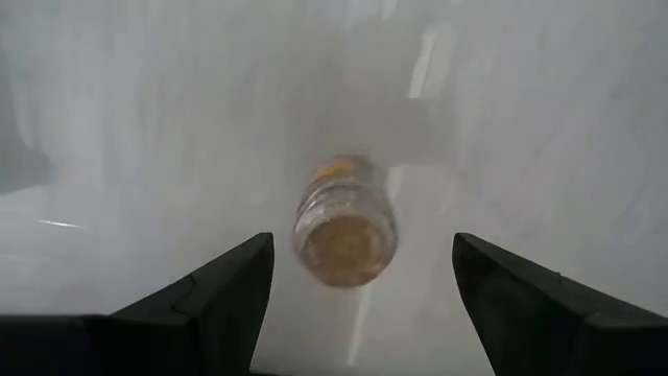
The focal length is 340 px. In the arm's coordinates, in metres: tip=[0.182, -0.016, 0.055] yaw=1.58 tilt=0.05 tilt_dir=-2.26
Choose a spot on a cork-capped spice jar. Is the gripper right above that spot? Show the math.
Cork-capped spice jar: at (344, 221)
Spot straight below the gripper: (367, 246)
Offset right in the picture ≈ -0.008 m
Offset up in the picture ≈ 0.008 m
Picture right, in the arm's axes = (cos(yaw), sin(yaw)) = (cos(1.58), sin(1.58)) = (-0.009, 1.000)
Picture up, in the arm's axes = (-sin(yaw), cos(yaw)) = (-1.000, -0.009)
Move = offset right · picture right + offset up · picture up = -0.008 · (-0.009, 1.000) + 0.008 · (-1.000, -0.009) = (-0.008, -0.008) m
Goal = tip + move = (0.182, -0.016) + (-0.008, -0.008) = (0.174, -0.024) m
Length of the move = √((-0.008)² + (-0.008)²) = 0.011 m
Lined up (within 0.02 m)? 0.011 < 0.02, so yes
